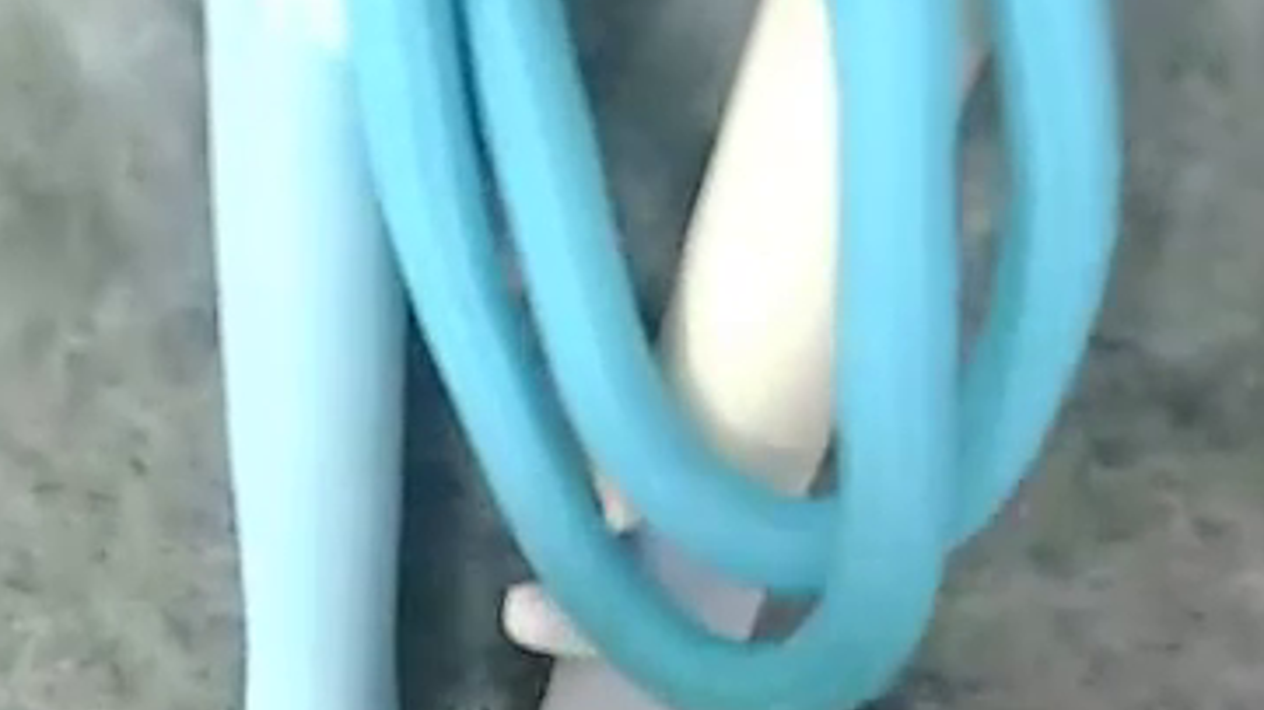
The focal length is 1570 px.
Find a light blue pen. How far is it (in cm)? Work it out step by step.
Position in the image: (306, 271)
Edges: (214, 261), (385, 250)
Apparent size = sqrt((385 - 214)**2 + (261 - 250)**2) = 171 px
Physical size ~ 1.1 cm
Distance from the camera = focal length * physical size / apparent size = 1570 * 1.1 / 171 = 10.1 cm
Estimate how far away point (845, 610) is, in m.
0.094
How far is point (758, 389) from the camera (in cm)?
9.5
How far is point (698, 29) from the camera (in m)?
0.092
